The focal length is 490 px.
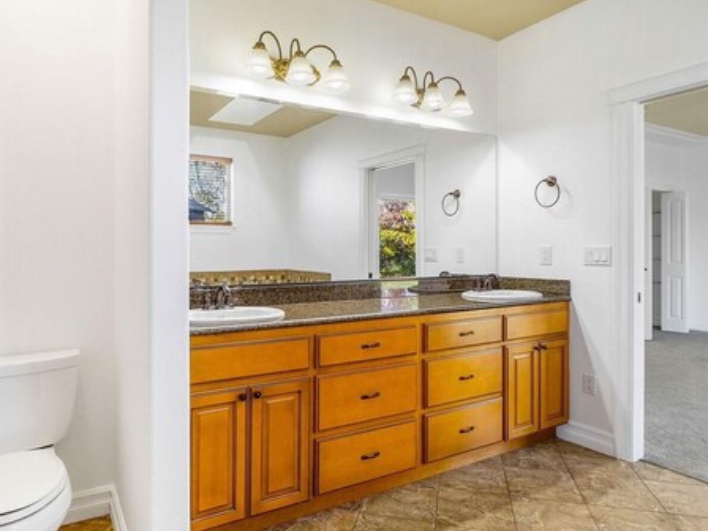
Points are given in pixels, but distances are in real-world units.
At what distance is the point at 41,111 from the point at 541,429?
300 centimetres

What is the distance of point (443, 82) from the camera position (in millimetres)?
3189

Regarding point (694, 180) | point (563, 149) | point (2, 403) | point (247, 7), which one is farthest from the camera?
point (694, 180)

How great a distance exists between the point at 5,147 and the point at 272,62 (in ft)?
4.19

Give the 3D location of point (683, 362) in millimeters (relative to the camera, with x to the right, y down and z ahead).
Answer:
(3204, 945, 5066)

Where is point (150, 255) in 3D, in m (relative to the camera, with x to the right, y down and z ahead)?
(-0.56, -0.03, 1.31)

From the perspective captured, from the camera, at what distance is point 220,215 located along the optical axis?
7.96 ft

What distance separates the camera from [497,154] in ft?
11.3

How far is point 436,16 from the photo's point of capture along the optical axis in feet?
10.0

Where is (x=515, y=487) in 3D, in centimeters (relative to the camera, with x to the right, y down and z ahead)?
(76, 106, 242)

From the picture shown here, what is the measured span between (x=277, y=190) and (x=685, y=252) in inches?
249

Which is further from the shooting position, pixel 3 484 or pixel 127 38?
pixel 127 38

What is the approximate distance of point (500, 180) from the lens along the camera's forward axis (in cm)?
345

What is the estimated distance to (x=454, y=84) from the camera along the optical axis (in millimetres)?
3234

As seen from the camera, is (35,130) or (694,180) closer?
(35,130)

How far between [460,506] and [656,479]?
1069 mm

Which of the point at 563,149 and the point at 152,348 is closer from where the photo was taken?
the point at 152,348

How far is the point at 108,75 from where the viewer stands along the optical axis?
6.74 feet

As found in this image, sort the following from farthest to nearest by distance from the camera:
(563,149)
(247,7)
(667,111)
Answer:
(667,111), (563,149), (247,7)

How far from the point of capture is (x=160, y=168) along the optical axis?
4.31 feet

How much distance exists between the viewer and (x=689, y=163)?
6.78 m

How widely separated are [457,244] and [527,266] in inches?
18.4

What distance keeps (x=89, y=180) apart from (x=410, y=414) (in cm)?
178
